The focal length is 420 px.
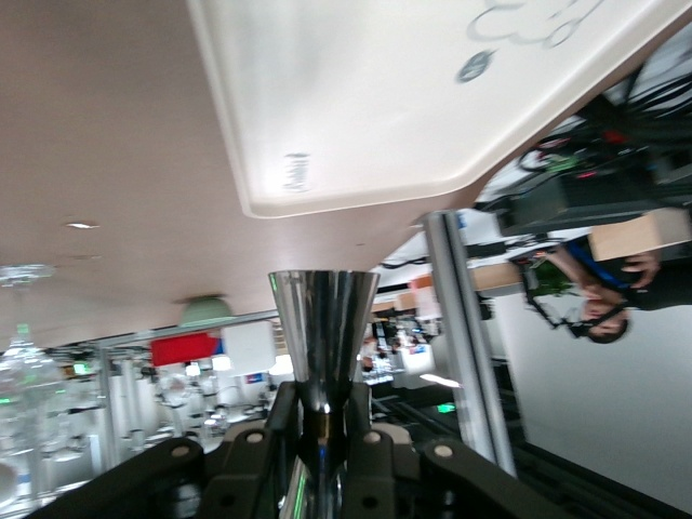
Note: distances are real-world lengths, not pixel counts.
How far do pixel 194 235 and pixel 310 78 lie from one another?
29.9 centimetres

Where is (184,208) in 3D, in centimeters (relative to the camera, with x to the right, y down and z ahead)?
(-14.8, -5.0, 37.5)

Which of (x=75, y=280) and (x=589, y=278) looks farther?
(x=589, y=278)

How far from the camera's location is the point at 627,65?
26.0 centimetres

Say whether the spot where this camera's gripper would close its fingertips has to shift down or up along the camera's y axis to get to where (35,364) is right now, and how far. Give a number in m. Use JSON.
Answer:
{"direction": "down", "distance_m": 0.048}

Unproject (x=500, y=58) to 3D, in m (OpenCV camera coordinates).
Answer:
(0.083, -0.113, 0.228)

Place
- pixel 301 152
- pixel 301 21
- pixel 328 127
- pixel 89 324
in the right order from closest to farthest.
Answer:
pixel 301 21
pixel 328 127
pixel 301 152
pixel 89 324

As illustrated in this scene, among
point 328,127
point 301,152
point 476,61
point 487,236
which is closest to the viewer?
point 476,61

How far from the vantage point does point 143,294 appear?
2.625ft

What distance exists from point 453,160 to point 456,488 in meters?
0.321

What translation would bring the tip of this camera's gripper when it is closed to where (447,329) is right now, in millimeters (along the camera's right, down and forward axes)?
(135, 21, 370)

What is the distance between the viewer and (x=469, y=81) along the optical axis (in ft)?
0.806

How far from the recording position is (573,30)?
0.705ft

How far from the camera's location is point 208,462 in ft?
0.371

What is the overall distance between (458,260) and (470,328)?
0.089 meters

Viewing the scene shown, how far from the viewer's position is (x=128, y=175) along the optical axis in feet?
0.954

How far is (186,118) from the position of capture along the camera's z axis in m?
0.234

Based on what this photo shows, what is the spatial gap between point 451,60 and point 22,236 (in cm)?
38.4

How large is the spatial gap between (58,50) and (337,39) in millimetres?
115

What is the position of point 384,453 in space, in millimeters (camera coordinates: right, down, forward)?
(9, 50, 111)

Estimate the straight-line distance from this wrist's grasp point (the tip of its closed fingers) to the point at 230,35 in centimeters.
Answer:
16.2

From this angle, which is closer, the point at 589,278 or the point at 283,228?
the point at 283,228

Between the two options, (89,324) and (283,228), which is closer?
(283,228)

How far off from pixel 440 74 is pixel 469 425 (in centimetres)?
39.7

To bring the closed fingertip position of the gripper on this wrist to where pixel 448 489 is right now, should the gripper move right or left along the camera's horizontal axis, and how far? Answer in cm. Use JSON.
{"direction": "right", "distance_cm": 3.5}

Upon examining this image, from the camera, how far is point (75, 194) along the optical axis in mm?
303

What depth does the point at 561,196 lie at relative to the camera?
462 millimetres
